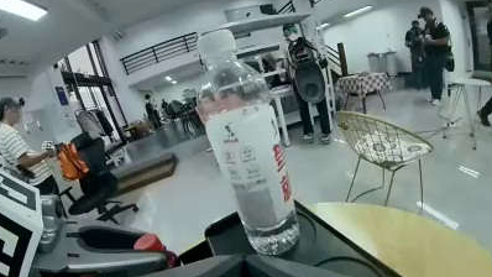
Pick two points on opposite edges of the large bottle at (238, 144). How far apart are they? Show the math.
Real size ≈ 5.7 cm
Edges: (213, 151), (278, 134)
Size in the image = √((278 − 213)² + (151 − 134)²) = 67 px
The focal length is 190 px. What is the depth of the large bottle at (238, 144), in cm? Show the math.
Depth = focal length × real size / size in the image = 190 × 5.7 / 67 = 16.2 cm
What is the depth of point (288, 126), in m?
3.326
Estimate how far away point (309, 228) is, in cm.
22.8
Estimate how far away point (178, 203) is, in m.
2.075
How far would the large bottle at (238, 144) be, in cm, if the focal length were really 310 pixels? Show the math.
Depth = focal length × real size / size in the image = 310 × 5.7 / 67 = 26.4 cm
